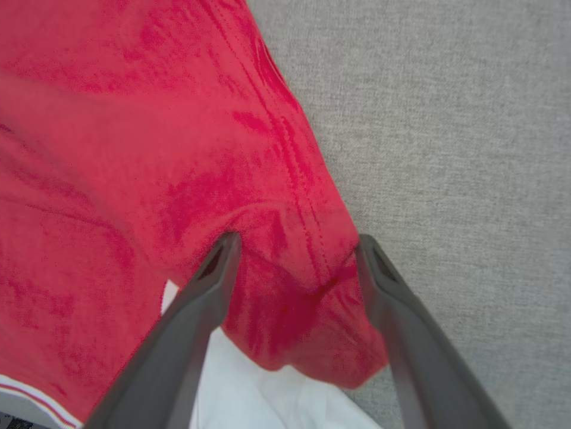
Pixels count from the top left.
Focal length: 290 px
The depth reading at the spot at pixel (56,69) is 140 mm.
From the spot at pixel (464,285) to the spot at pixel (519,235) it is 33 mm.
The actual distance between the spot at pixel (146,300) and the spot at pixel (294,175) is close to 95 mm.
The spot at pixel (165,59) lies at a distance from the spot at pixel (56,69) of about 57 mm.
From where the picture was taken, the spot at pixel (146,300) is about 143 mm away.
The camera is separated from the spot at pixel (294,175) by 127 mm.
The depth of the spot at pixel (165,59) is 135 mm.
